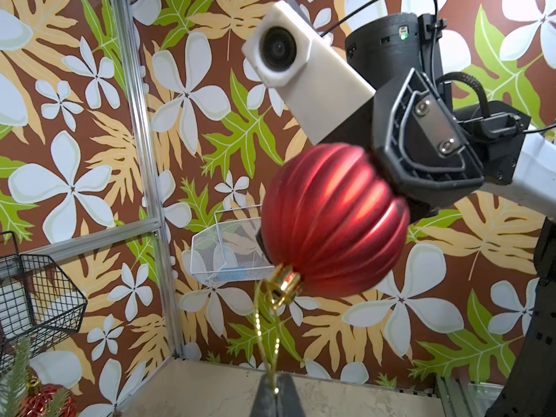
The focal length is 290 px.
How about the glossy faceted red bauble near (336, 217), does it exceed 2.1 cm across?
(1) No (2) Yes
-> 2
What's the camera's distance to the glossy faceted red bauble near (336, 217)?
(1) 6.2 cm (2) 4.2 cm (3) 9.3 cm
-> 3
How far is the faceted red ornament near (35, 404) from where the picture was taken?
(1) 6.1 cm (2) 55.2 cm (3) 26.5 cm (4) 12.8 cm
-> 3
